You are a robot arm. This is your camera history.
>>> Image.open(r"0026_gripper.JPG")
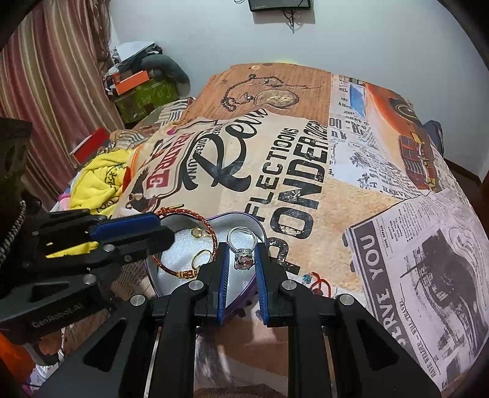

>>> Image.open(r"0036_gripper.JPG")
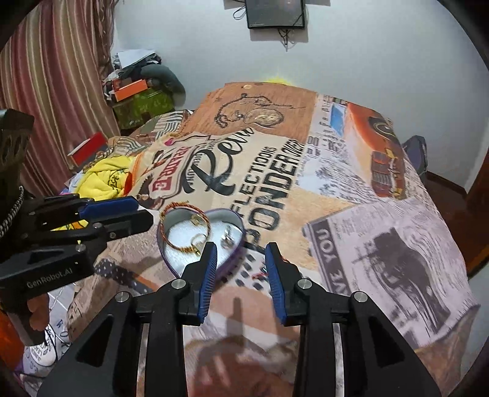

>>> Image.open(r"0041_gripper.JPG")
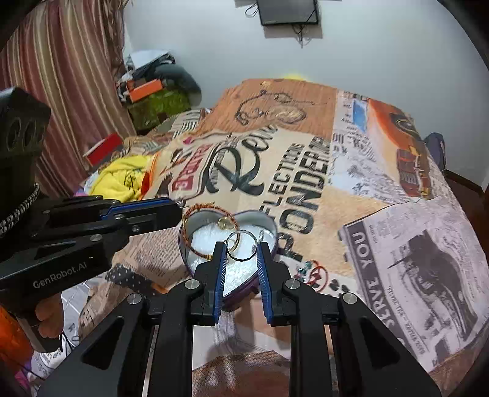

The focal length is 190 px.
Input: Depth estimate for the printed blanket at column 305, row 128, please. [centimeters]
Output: 44.9
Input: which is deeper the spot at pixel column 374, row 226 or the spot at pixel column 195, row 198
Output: spot at pixel column 195, row 198
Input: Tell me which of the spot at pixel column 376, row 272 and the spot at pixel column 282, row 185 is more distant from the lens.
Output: spot at pixel column 282, row 185
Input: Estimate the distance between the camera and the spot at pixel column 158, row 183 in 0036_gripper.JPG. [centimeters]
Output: 30.3
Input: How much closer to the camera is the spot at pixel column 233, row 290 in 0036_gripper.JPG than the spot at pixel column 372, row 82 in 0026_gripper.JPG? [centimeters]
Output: 65.0
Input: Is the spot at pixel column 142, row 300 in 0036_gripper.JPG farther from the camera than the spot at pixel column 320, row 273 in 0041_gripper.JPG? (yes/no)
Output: No
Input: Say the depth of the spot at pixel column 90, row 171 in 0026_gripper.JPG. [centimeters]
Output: 41.2
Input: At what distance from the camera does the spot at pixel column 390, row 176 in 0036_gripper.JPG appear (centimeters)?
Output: 35.3
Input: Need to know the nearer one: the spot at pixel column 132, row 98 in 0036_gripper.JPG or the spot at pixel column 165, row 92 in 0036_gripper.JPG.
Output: spot at pixel column 132, row 98 in 0036_gripper.JPG
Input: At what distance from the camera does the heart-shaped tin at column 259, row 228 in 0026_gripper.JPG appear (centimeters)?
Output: 14.5
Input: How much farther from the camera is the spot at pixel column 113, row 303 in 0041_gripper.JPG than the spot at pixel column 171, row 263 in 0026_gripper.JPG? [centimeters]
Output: 3.0
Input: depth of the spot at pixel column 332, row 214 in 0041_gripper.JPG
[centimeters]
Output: 20.6
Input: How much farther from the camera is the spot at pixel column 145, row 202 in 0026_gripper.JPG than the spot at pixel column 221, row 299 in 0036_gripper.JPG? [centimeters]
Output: 4.8
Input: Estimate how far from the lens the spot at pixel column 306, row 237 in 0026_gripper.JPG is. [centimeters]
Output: 16.4
